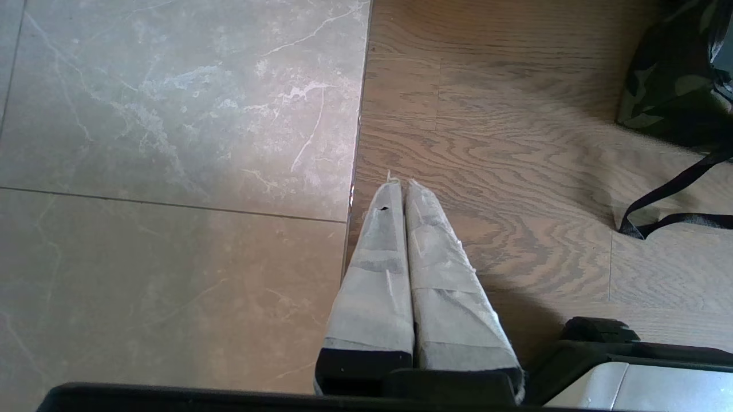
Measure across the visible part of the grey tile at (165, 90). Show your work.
Actual size ≈ 58.7 cm
Edge pixels: (14, 75), (357, 111)
Size in the image = sqrt((357 - 14)^2 + (111 - 75)^2) = 345 px
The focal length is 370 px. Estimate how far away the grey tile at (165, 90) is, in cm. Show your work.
Depth = focal length * actual size / size in the image = 370 * 58.7 / 345 = 63.0 cm
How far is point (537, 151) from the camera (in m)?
0.609
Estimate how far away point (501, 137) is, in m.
0.611
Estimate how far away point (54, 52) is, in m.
0.619
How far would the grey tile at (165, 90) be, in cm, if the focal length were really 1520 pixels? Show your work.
Depth = focal length * actual size / size in the image = 1520 * 58.7 / 345 = 258.6 cm
